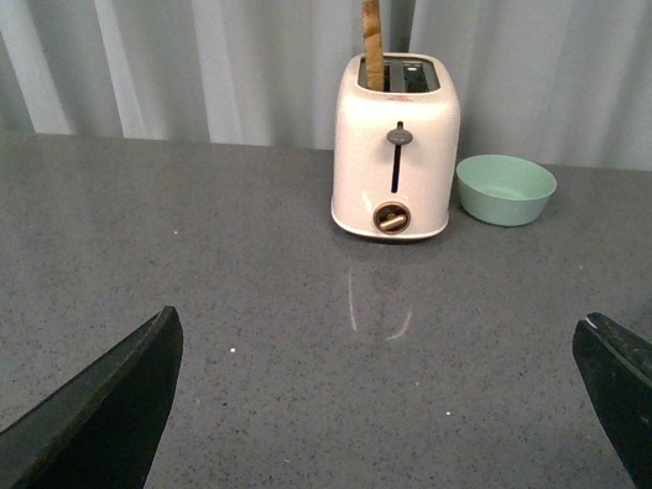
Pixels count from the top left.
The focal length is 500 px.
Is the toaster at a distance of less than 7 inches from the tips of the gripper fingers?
No
